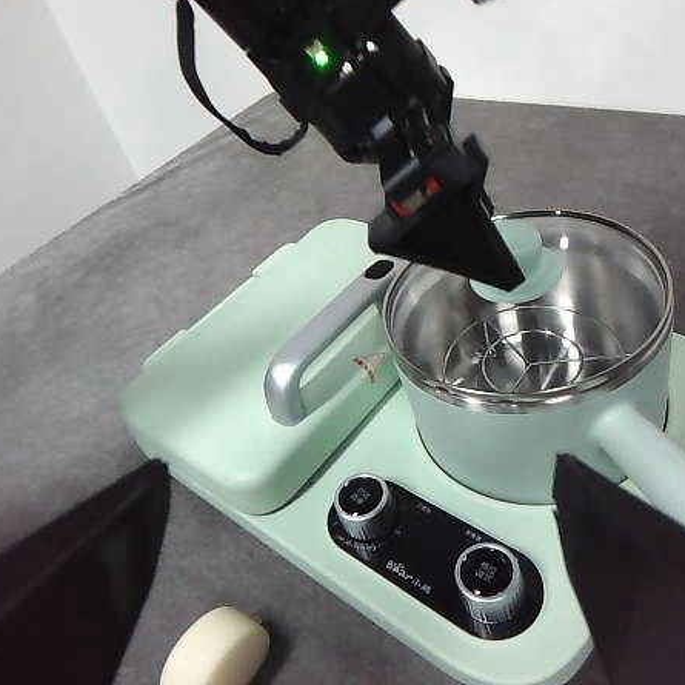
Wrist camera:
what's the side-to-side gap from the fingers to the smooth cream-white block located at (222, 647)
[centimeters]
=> 7.7 cm to the left
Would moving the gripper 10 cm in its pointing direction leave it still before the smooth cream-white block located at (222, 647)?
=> yes
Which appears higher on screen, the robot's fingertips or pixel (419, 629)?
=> the robot's fingertips
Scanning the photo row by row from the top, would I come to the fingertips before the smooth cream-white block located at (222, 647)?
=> yes
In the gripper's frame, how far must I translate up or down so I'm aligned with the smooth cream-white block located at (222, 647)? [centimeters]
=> 24.2 cm down
